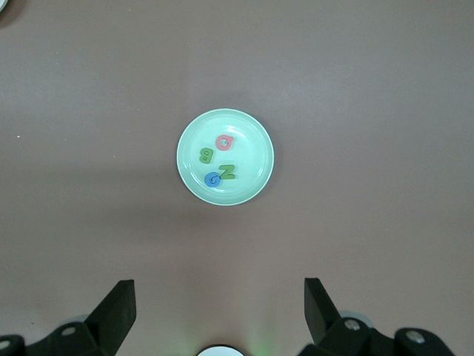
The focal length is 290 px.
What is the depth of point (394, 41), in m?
0.56
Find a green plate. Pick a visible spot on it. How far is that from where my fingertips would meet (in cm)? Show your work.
Where the fingertips would meet: pixel (219, 283), depth ≈ 16.4 cm
Green plate: pixel (224, 156), depth ≈ 60.5 cm
Forward = object depth - fingertip depth = 60.5 - 16.4 = 44.1 cm
Right of the fingertips ≈ -1.8 cm
Down from the fingertips ≈ -10.8 cm
Straight-line distance = √(forward² + right² + down²) = √(44.1² + (-1.8)² + (-10.8)²) = 45.4 cm
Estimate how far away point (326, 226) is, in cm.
63.4
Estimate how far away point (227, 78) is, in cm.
58.1
